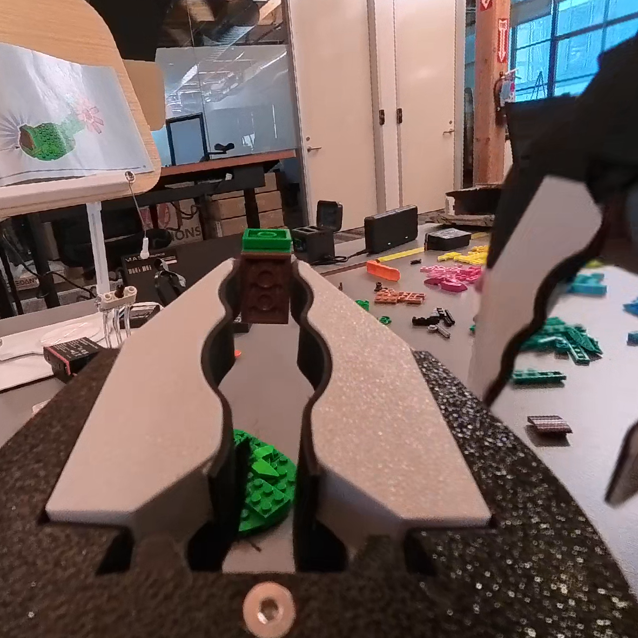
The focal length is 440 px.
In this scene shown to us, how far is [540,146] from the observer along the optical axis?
7.13 inches

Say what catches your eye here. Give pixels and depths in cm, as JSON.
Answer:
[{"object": "green plate", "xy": [266, 241], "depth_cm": 13.7}, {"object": "dark brown brick", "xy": [264, 293], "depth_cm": 14.0}]

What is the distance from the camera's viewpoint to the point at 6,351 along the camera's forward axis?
16.86 inches

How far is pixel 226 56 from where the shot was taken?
3.77 metres

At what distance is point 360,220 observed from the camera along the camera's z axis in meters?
5.03

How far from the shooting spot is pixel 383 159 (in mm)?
4843

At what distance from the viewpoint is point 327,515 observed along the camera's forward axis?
75mm

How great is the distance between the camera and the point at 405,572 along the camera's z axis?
0.208 ft

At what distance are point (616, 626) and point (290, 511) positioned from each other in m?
0.17

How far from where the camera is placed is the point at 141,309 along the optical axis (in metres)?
0.50

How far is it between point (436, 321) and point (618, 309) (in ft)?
0.51

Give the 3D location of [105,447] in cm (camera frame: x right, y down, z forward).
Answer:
(-3.6, 2.1, 6.9)

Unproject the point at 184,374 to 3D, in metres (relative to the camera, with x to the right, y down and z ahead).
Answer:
(-0.028, 0.011, 0.086)
